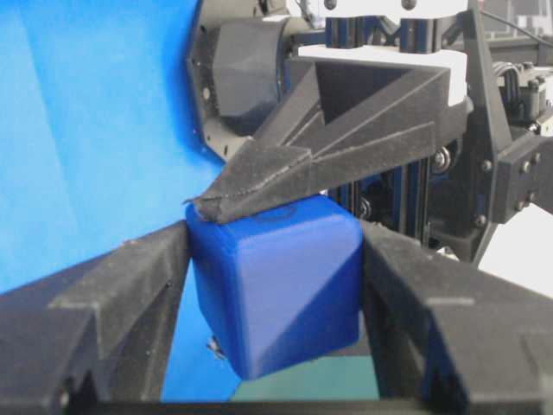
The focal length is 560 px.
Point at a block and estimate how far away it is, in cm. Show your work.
Position in the image: (276, 286)
Endpoints: (272, 209), (286, 367)
Apparent size = √((286 − 272)² + (367 − 209)²) = 159 px
Actual size ≈ 3.9 cm
Distance = focal length × actual size / apparent size = 560 × 3.9 / 159 = 13.7 cm
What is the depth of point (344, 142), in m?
0.16
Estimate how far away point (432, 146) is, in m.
0.17
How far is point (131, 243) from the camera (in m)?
0.13
